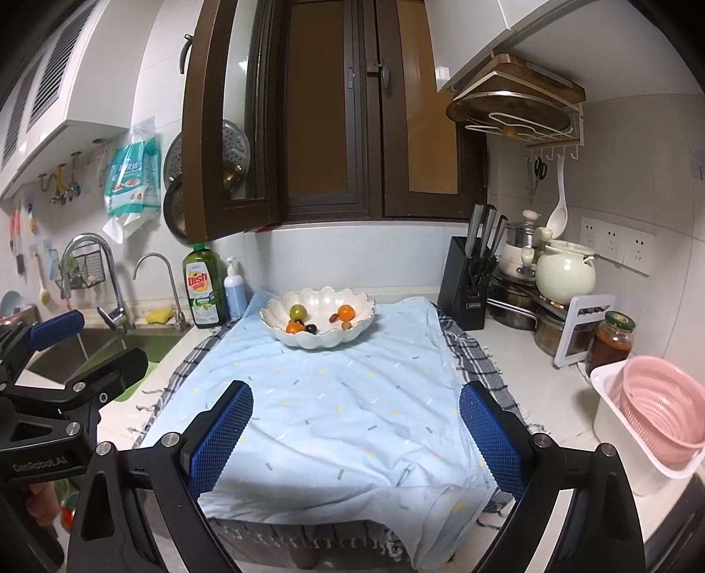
[request] I'd like the distance from the camera to the white desk @ [520, 375]. Tell me briefly.
[reply] Approximately 470 millimetres.
[request] Is the separation between the cream pot @ [566, 269] and the camera under 900 millimetres? True or false?
[reply] True.
[request] From where this photo was taken, how far away is the black knife block @ [467, 282]? Tell me briefly.
[reply] Roughly 620 millimetres.
[request] is the spot at [435, 243] further away than 300 millimetres from cam
True or false?
[reply] True.
[request] Of the checked grey cloth @ [467, 353] and the spot at [297, 222], which sits deeper in the scene? Tell me briefly.
[reply] I think the spot at [297, 222].
[request] What's the range from the camera to the spot at [211, 359]? Tell me briefly.
[reply] 545 millimetres.
[request] I need the actual distance from the checked grey cloth @ [467, 353] to the black knife block @ [467, 282], not the on-screen one. Tell me briefly.
[reply] Around 172 millimetres, point to point.
[request] Which of the spot at [394, 98] and the spot at [464, 477] is at the greater distance from the camera? Tell me briefly.
[reply] That would be the spot at [394, 98].
